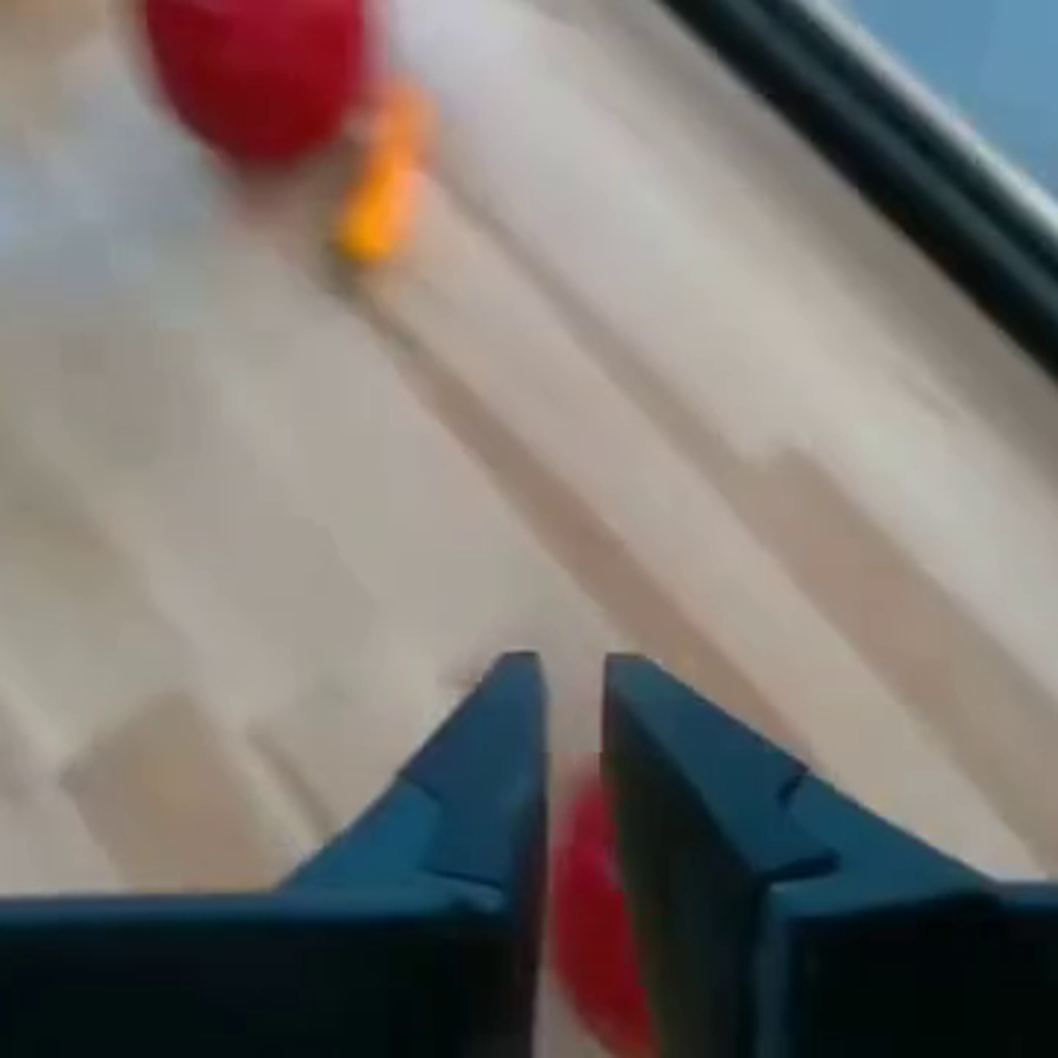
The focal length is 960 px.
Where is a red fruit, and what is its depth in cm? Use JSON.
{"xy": [263, 60], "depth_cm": 23.5}
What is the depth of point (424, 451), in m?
0.259
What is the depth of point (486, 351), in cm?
26.7
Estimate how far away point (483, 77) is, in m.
0.293
